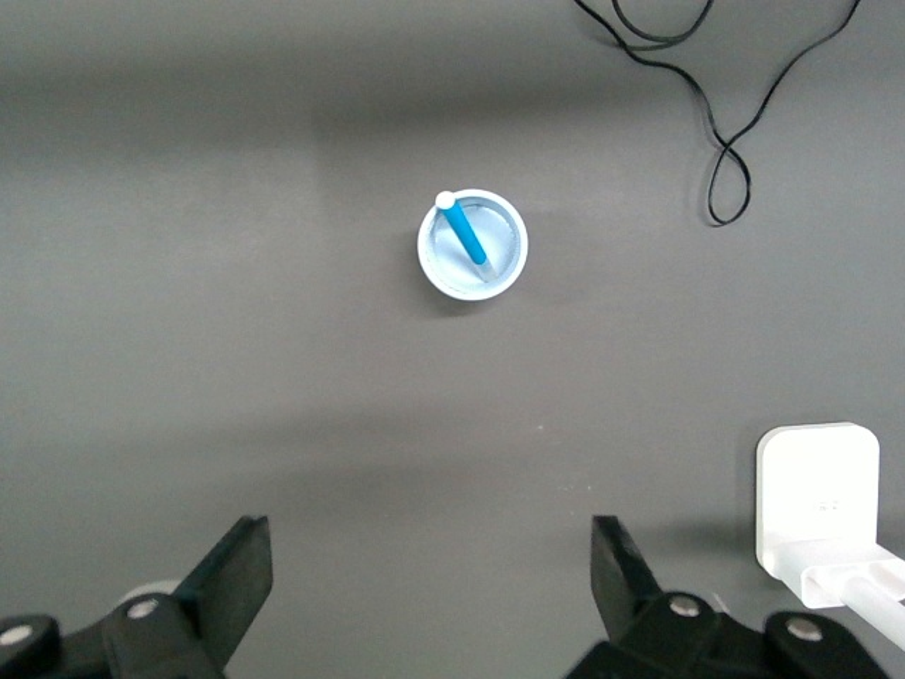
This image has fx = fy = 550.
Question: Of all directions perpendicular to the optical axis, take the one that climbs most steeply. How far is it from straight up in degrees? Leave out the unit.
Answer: 81

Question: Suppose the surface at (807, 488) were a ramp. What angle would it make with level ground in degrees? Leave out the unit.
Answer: 1

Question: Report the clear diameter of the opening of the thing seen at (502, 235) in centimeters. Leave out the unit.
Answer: 8.1

